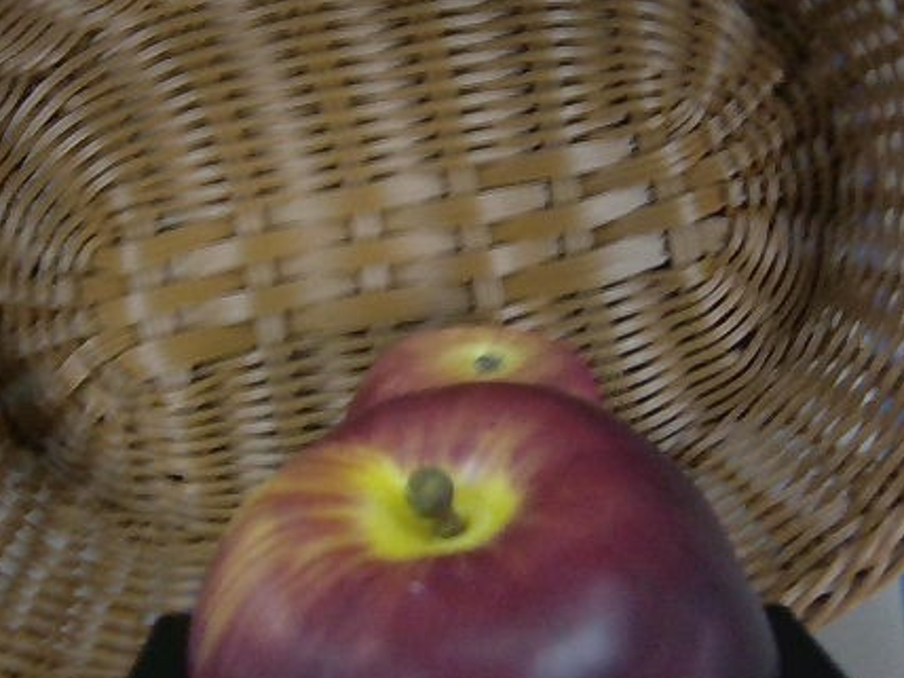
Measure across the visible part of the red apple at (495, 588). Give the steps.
True size ~ 7.2 cm
Opposite edges: (203, 588), (750, 588)
Apparent size = 750 - 203 = 547 px
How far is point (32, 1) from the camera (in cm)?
26.8
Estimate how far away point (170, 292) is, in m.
0.302
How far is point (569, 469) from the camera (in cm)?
12.7
